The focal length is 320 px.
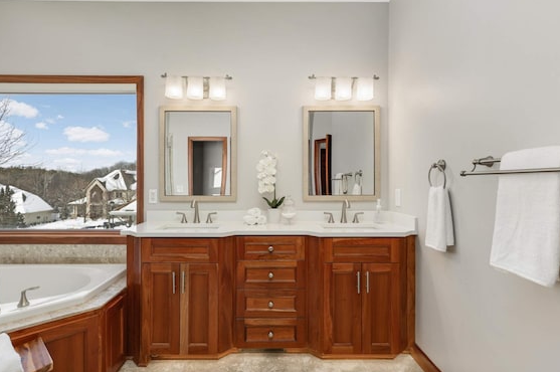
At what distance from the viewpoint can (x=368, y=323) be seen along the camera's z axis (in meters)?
2.16

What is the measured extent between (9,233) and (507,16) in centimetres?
365

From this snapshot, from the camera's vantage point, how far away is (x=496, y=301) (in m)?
1.49

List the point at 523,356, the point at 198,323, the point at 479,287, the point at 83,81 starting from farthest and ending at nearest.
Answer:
the point at 83,81
the point at 198,323
the point at 479,287
the point at 523,356

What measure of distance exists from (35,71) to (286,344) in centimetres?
294

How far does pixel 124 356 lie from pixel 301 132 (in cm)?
211

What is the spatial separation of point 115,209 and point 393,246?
7.65 feet

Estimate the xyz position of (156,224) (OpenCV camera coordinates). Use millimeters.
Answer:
(-995, 311, 2497)

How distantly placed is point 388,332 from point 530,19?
6.21 feet

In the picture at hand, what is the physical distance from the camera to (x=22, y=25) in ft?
8.31

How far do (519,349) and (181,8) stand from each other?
10.2 ft

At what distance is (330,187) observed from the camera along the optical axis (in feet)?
8.86

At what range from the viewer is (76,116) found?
8.97ft

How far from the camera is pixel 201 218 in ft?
8.64

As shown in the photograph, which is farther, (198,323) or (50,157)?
(50,157)

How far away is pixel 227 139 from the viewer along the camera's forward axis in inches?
104

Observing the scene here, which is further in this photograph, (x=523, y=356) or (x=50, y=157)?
(x=50, y=157)

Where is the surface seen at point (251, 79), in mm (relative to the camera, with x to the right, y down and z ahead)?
(-241, -899, 2666)

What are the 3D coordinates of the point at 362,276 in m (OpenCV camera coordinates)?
(0.56, 0.62, 2.17)

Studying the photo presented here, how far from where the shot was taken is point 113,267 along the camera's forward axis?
2.39 meters

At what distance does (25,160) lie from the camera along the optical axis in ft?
8.85

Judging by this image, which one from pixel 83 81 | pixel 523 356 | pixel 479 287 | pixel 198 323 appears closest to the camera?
pixel 523 356
